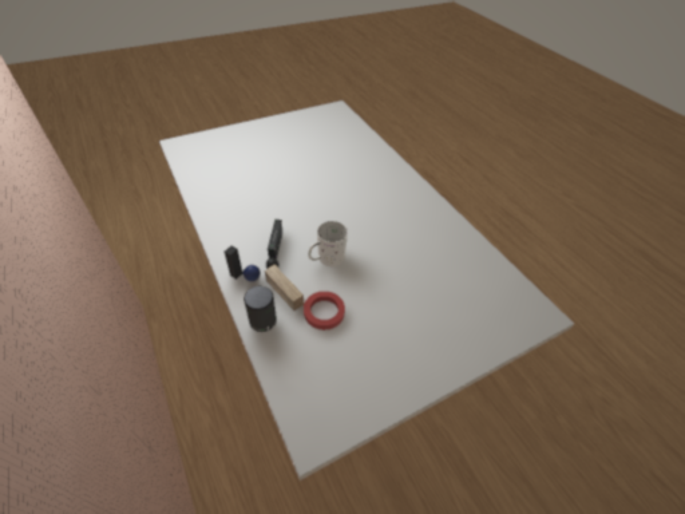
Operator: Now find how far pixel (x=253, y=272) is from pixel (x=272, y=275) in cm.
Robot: 5.5
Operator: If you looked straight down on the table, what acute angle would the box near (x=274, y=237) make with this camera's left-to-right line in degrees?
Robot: 86
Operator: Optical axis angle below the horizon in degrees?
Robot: 48
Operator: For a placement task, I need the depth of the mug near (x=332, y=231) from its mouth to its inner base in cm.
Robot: 10.7
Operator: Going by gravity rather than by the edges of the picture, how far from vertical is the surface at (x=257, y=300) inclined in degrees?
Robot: 89
